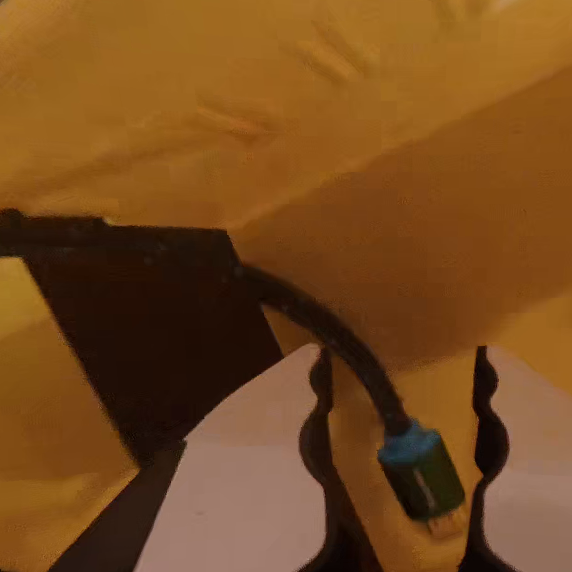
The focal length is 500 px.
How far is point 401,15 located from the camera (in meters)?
0.096

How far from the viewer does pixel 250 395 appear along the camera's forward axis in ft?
0.352

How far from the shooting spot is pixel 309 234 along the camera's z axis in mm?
174

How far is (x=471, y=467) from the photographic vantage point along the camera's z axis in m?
0.159

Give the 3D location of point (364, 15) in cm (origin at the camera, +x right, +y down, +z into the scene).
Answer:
(1.5, -4.3, 9.3)

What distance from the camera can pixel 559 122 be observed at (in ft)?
0.450

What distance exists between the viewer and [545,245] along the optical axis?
14.1cm

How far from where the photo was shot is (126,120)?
102 millimetres

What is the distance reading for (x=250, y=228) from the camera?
0.598 feet

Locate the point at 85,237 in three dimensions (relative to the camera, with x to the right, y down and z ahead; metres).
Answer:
(-0.038, -0.007, 0.120)

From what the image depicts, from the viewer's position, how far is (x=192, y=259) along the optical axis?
0.158 m
